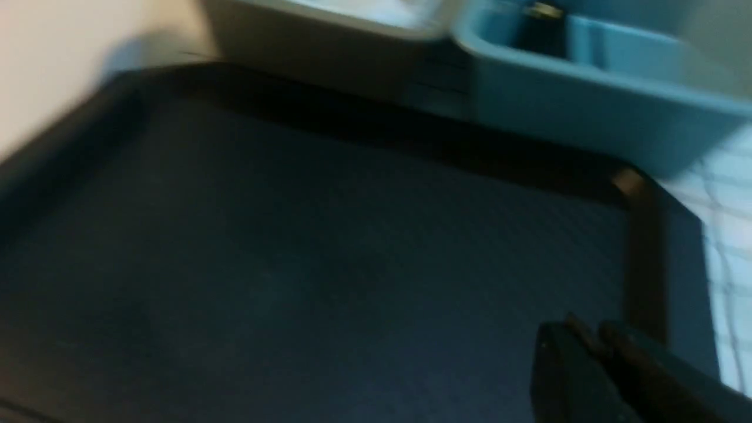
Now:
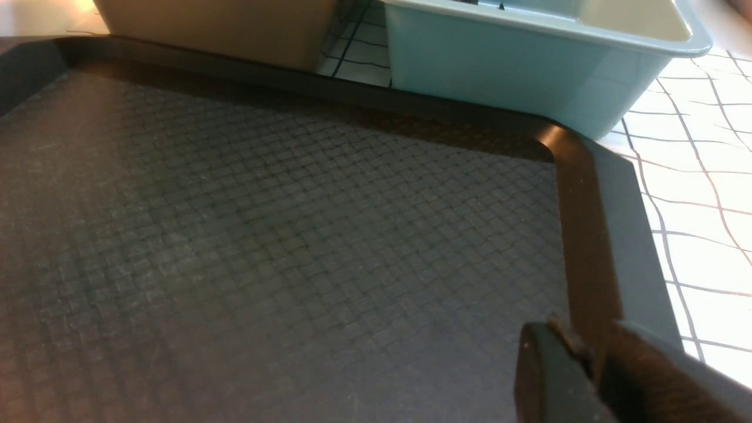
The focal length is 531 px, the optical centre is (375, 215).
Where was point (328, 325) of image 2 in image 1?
[394, 367]
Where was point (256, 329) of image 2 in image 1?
[331, 366]
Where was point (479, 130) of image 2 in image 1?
[553, 170]
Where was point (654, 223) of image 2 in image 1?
[726, 282]
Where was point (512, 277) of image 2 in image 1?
hidden
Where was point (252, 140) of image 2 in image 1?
[336, 175]
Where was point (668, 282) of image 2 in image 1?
[732, 348]
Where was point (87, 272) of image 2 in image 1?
[193, 300]
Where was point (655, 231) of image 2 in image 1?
[726, 291]
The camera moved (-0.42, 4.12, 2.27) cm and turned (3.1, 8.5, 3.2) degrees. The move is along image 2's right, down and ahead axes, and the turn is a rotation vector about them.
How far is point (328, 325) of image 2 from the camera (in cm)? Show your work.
Same point in image 1: (394, 367)
Lens distortion: small
Without the rotation = (394, 367) rotated by (-3.1, -8.5, -3.2) degrees = (324, 400)
Shift in y = 400 − 325 = 75 px
Pixels from centre = 400 − 215 = 185 px
Depth = (focal length × move down − pixels from centre × move ahead) ÷ shift = (531 × 4.12 − 185 × 2.27) ÷ 75 = (2187.72 − 419.95) ÷ 75 = 1767.77 ÷ 75 = 23.6 cm
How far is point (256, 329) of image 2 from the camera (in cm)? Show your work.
Same point in image 1: (331, 366)
Lens distortion: small
Without the rotation = (331, 366) rotated by (-3.1, -8.5, -3.2) degrees = (258, 406)
Shift in y = 406 − 329 = 77 px
Pixels from centre = 406 − 215 = 191 px
Depth = (focal length × move down − pixels from centre × move ahead) ÷ shift = (531 × 4.12 − 191 × 2.27) ÷ 77 = (2187.72 − 433.57) ÷ 77 = 1754.15 ÷ 77 = 22.8 cm
